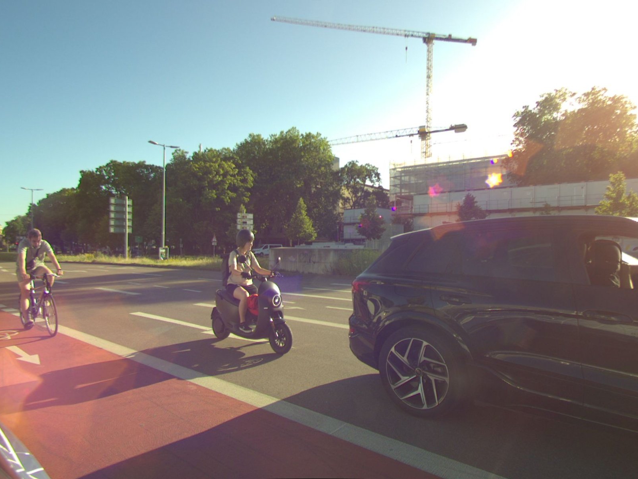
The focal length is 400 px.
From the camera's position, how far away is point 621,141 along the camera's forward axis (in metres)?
45.6

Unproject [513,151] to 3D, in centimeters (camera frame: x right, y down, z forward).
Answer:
(3021, -1326, 6202)

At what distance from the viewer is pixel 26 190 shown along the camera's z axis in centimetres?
4843

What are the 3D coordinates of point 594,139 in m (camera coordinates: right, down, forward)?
(32.54, -11.45, 47.17)

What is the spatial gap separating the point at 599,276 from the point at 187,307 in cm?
863

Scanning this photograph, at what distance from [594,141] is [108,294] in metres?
54.0

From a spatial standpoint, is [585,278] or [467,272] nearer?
[585,278]

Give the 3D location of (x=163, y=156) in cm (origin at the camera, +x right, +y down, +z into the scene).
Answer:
(-1136, -585, 2887)

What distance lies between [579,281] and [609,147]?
55.1m

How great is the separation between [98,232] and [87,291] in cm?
6508

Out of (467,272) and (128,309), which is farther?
(128,309)

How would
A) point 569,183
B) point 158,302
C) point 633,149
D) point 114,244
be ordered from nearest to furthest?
point 158,302 → point 569,183 → point 633,149 → point 114,244

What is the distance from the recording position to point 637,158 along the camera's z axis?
45.8 m

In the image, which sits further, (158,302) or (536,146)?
(536,146)

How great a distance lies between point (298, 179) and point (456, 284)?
77355 millimetres

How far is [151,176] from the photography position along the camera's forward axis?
255 ft

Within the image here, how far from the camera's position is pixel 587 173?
4788 cm

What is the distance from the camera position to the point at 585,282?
2.72 meters

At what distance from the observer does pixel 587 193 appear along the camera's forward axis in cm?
4197

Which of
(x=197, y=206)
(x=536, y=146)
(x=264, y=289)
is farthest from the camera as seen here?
(x=197, y=206)

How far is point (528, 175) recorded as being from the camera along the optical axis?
60.6 meters

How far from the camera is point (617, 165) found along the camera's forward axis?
49.6m

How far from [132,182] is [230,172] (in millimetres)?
23427
